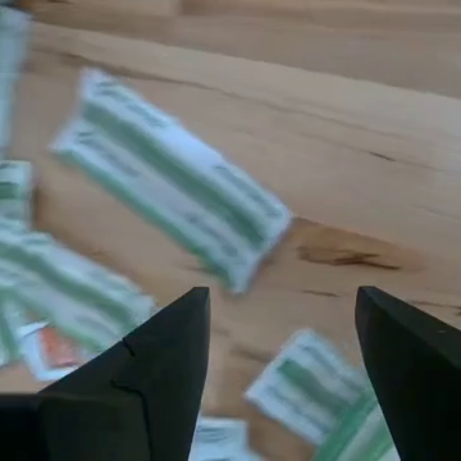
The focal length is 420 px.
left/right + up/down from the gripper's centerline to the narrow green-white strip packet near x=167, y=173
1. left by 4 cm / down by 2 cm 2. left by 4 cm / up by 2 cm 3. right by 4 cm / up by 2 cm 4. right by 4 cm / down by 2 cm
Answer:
2. left by 4 cm / up by 2 cm
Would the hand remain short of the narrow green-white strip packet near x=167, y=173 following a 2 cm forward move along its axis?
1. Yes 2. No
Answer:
1. Yes
